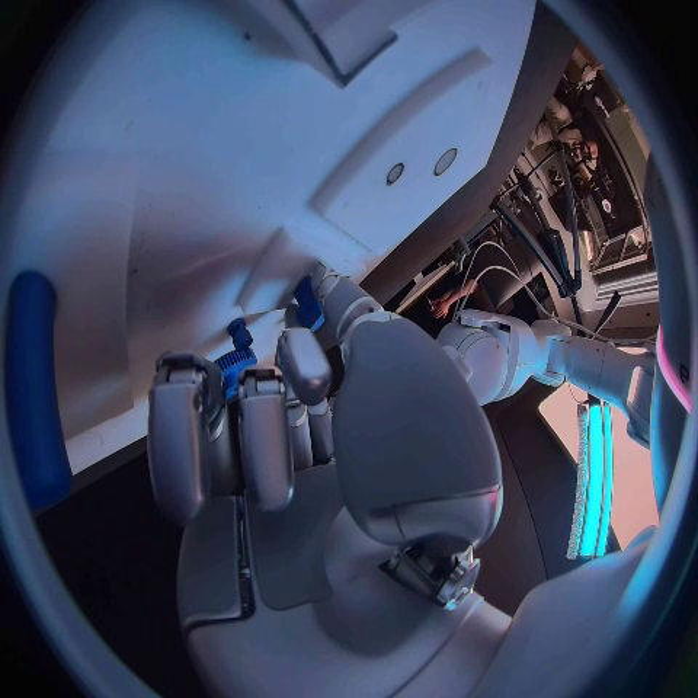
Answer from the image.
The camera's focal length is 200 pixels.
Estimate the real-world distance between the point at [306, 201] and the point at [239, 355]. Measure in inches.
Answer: 3.3
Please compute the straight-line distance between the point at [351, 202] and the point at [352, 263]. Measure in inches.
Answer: 2.8
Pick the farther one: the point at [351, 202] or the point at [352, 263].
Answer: point at [352, 263]
